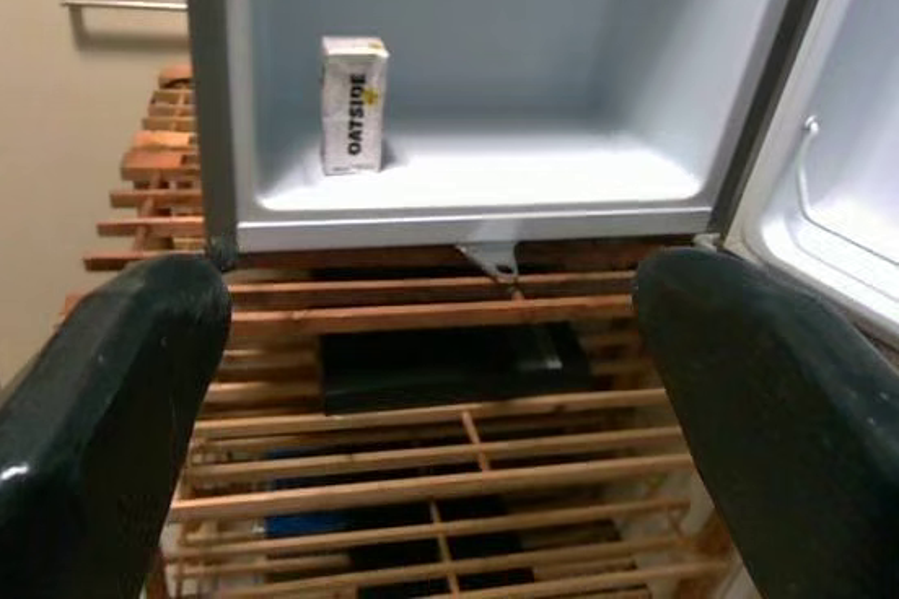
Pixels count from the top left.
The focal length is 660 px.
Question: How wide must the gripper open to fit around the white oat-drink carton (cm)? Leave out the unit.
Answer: 4.5

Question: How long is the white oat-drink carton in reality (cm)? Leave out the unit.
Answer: 10.0

